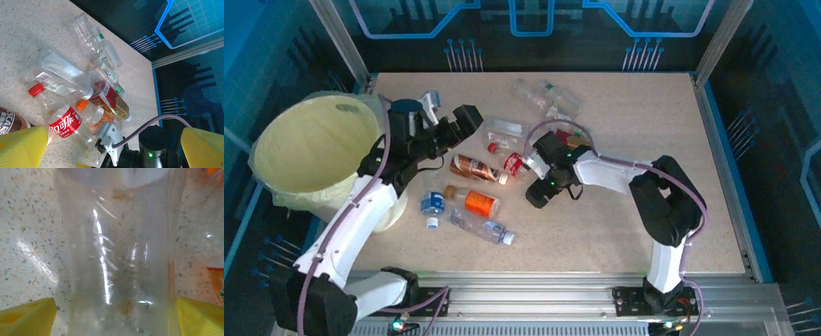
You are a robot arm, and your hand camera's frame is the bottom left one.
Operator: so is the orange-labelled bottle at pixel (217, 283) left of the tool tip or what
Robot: no
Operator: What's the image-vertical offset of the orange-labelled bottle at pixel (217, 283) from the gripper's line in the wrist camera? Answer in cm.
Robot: up: 2.1
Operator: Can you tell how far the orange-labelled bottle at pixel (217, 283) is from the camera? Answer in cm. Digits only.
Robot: 8.0
